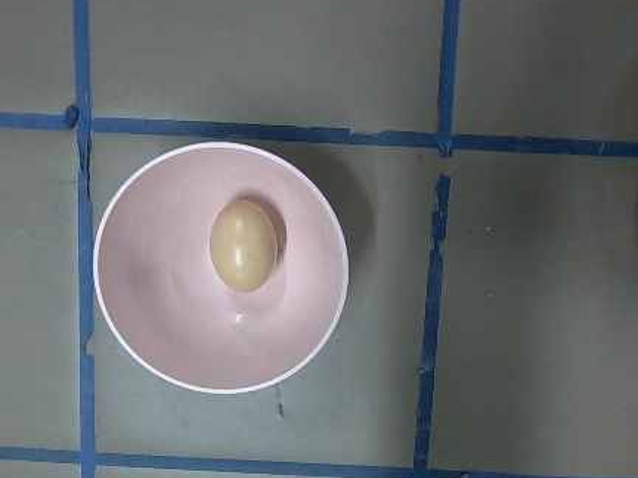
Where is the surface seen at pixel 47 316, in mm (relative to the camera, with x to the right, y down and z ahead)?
(-189, 54, 480)

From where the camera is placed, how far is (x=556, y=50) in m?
0.44

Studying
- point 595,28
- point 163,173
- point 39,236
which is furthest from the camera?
point 39,236

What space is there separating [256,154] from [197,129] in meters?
0.08

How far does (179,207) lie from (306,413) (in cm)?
17.1

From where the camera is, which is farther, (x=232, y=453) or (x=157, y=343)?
(x=232, y=453)

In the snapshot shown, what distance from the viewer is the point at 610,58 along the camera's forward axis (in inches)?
17.34

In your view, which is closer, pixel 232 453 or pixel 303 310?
pixel 303 310

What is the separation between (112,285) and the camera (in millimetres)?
416

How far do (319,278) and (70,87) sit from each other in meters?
0.20

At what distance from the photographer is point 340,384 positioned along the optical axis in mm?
479

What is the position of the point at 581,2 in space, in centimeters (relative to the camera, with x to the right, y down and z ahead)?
(16.6, -15.0, 43.6)

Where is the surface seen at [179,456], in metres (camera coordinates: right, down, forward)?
(-0.101, 0.158, 0.492)

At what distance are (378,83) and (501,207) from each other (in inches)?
4.56

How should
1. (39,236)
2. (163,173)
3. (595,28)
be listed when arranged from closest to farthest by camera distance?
1. (163,173)
2. (595,28)
3. (39,236)

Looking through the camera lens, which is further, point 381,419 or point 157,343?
point 381,419

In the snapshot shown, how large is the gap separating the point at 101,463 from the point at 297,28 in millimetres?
336

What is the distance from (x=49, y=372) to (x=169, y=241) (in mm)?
135

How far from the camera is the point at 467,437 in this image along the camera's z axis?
0.48 metres

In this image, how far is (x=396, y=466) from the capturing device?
1.597 feet

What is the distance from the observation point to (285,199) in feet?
1.45

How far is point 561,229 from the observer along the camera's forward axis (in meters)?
0.46

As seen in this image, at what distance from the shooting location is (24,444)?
495mm
